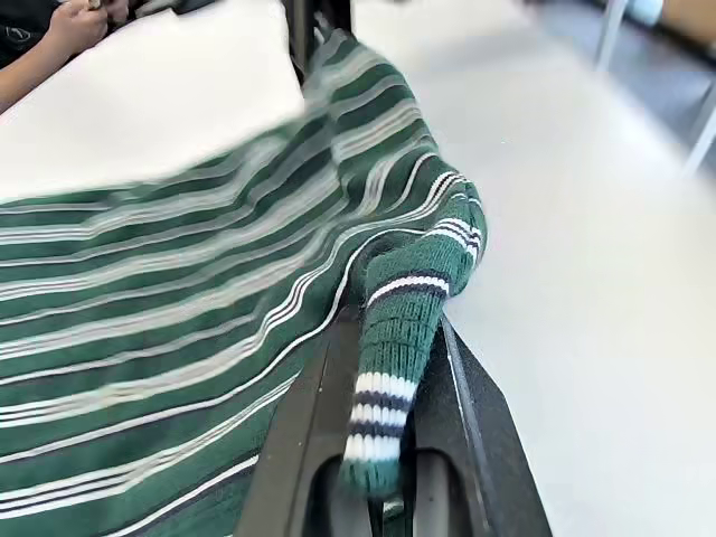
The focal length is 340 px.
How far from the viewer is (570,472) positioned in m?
0.13

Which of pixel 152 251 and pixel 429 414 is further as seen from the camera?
pixel 152 251

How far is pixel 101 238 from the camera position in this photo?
0.23 m

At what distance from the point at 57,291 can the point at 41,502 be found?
124 mm

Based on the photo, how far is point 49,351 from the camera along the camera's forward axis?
16.3cm

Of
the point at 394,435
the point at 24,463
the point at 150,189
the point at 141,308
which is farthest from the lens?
the point at 150,189

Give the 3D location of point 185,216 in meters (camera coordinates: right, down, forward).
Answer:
(-0.120, -0.046, 0.220)

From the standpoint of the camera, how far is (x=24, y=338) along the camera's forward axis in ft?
0.56

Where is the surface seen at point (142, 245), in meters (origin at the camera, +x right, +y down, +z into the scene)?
(-0.143, -0.027, 0.214)

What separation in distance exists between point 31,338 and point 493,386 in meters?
0.22

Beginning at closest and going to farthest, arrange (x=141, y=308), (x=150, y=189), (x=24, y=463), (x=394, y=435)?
(x=394, y=435)
(x=24, y=463)
(x=141, y=308)
(x=150, y=189)

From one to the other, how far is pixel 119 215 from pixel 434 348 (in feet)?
0.87

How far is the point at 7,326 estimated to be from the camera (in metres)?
0.18

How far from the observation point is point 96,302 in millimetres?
183

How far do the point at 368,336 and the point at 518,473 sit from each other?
3.2 cm

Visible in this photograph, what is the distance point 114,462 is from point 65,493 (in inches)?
0.68

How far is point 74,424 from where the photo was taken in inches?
5.43

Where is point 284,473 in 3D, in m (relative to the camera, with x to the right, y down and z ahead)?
(-0.013, 0.029, 0.053)

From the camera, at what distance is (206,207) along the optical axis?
0.22 metres

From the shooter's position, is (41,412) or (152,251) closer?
(41,412)

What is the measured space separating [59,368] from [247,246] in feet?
0.34

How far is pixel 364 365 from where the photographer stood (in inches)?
2.37

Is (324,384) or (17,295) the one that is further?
(17,295)
